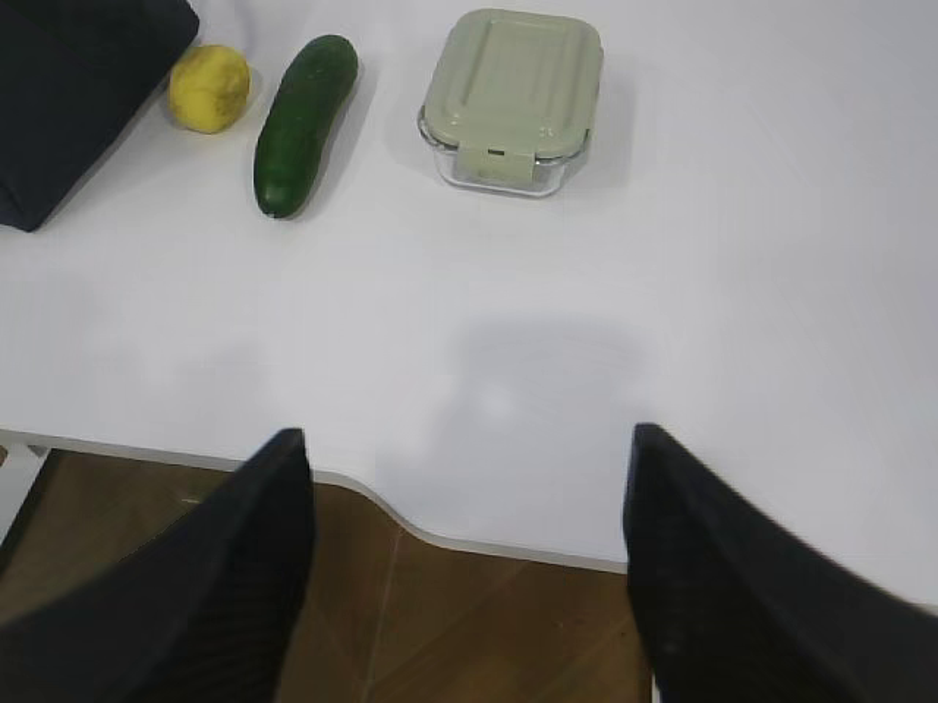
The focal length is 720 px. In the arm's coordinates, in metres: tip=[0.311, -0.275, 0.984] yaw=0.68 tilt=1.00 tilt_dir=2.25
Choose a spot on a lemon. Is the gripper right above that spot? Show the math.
Lemon: at (210, 81)
Spot straight below the gripper: (459, 666)
Error right in the picture: about -0.161 m
Error up in the picture: about 0.354 m
Picture right, in the arm's axes = (cos(yaw), sin(yaw)) = (cos(0.68), sin(0.68)) = (0.778, 0.629)
Picture up, in the arm's axes = (-sin(yaw), cos(yaw)) = (-0.629, 0.778)
Move = error right * picture right + error up * picture up = -0.161 * (0.778, 0.629) + 0.354 * (-0.629, 0.778) = (-0.348, 0.174) m
Goal = tip + move = (0.311, -0.275) + (-0.348, 0.174) = (-0.037, -0.101) m
Distance to move = sqrt((-0.348)^2 + 0.174^2) = 0.389 m
Lined up (within 0.02 m)? 0.389 >= 0.02, so no
